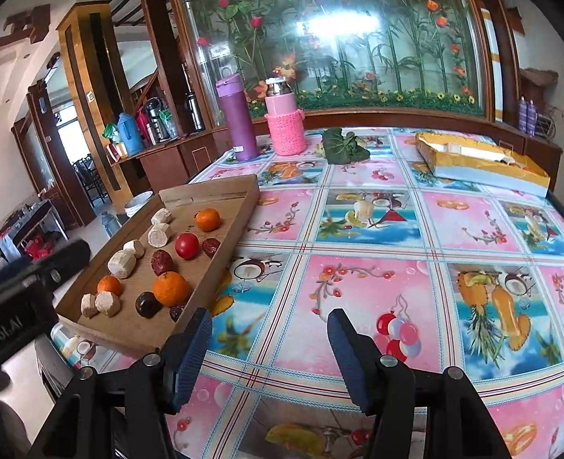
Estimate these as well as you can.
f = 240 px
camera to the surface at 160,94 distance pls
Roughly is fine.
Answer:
155 centimetres.
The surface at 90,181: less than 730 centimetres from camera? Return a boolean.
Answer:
True
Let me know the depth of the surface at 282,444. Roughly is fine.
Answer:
About 10 centimetres from the camera.
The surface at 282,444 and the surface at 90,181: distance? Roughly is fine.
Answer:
469 centimetres
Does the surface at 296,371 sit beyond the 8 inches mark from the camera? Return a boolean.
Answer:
False
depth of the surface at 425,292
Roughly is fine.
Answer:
Roughly 18 centimetres.
